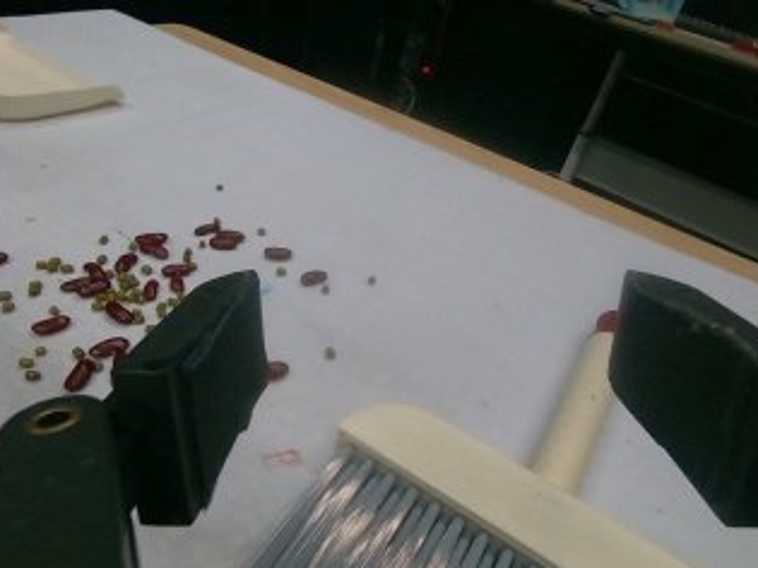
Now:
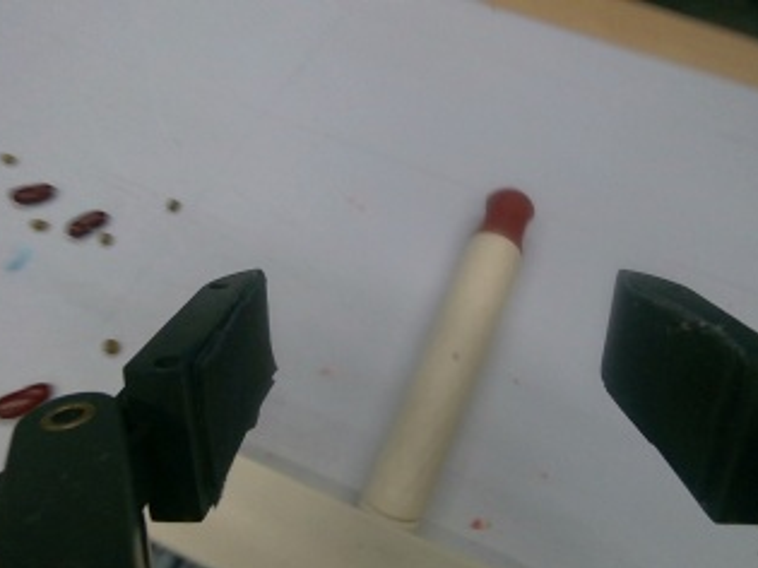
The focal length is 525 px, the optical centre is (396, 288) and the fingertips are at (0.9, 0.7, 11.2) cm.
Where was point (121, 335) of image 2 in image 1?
[335, 348]
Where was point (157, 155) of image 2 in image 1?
[358, 250]
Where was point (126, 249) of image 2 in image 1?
[339, 299]
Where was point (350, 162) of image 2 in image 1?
[492, 281]
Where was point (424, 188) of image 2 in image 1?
[548, 306]
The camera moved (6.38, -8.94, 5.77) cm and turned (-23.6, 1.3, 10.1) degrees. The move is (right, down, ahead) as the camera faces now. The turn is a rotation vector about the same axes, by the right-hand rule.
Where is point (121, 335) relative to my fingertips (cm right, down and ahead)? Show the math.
Same point in image 1: (335, 348)
Lens distortion: small
With the camera's turn undone = (335, 348) rotated by (23.6, -1.3, -10.1) degrees = (313, 139)
Shift in y = 139 − 335 = -196 px
Pixels from centre = 139 − 288 = -149 px
Depth = (focal length × move down − pixels from centre × move ahead) / shift = (525 × (-8.94) − (-149) × 5.77) / (-196) = (-4693.5 − (-859.73)) / (-196) = -3833.77 / (-196) = 19.6 cm
Right of the camera = (x − centre x) × depth / focal length = (121 − 396) × 19.6 / 525 = -10.3 cm
Down from the camera = (y − centre y) × depth / focal length = (335 − 288) × 19.6 / 525 = 1.8 cm
Offset = (right, down, depth) − fingertips = (-10.3, 1.8, 19.6) − (0.9, 0.7, 11.2) = (-11.2, 1.1, 8.4) cm
Between the fingers? no
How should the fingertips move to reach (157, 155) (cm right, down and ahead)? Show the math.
Same point in image 1: (358, 250)
Lens distortion: small
With the camera's turn undone = (358, 250) rotated by (23.6, -1.3, -10.1) degrees = (313, 23)
Shift in x = 313 − 157 = 156 px
Pixels from centre = 313 − 396 = -83 px
Depth = (focal length × move right − pixels from centre × move ahead) / shift = (525 × 6.38 − (-83) × 5.77) / 156 = (3349.5 − (-478.91)) / 156 = 3828.41 / 156 = 24.5 cm
Right of the camera = (x − centre x) × depth / focal length = (157 − 396) × 24.5 / 525 = -11.2 cm
Down from the camera = (y − centre y) × depth / focal length = (155 − 288) × 24.5 / 525 = -6.2 cm
Offset = (right, down, depth) − fingertips = (-11.2, -6.2, 24.5) − (0.9, 0.7, 11.2) = (-12.1, -6.9, 13.3) cm
Between the fingers? no
